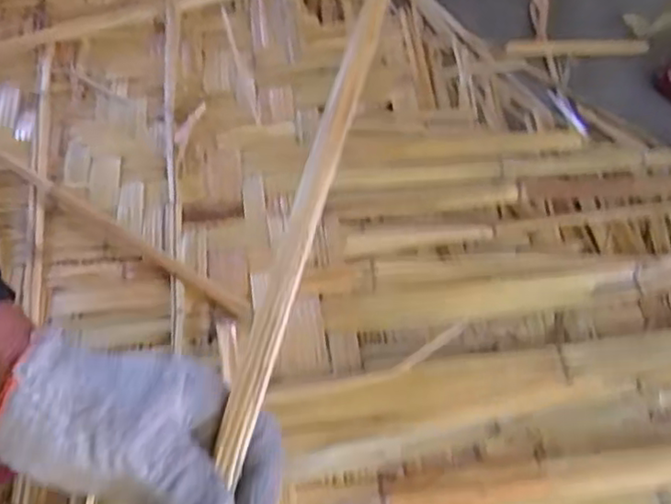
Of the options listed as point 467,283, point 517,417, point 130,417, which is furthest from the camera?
point 467,283

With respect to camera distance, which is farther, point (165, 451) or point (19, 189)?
point (19, 189)

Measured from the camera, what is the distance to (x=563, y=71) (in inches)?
25.94

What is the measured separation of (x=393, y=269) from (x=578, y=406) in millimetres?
156

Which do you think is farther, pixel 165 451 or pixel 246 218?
pixel 246 218

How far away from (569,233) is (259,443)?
324mm

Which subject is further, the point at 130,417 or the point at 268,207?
the point at 268,207

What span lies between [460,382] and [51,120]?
397 millimetres

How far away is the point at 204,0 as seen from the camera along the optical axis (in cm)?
61.3

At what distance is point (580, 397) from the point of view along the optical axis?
43.1cm

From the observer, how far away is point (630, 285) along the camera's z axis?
1.604ft

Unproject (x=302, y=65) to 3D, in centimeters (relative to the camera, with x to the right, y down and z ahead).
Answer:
(-2.9, -16.5, 57.8)

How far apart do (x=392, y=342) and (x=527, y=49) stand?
0.366 m

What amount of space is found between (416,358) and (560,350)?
0.099m

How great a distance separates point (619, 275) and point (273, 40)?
0.365 meters

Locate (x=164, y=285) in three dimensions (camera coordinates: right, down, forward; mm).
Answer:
(-124, 24, 475)

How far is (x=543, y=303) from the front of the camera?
0.481 m

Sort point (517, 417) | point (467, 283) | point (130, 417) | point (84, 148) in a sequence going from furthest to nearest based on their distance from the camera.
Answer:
point (84, 148)
point (467, 283)
point (517, 417)
point (130, 417)

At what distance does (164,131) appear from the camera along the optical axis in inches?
21.46

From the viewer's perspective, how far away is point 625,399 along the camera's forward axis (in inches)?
17.16

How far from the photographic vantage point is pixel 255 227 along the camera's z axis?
1.643 feet

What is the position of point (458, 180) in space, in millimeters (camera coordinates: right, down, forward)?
(98, -57, 523)

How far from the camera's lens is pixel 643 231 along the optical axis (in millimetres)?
521
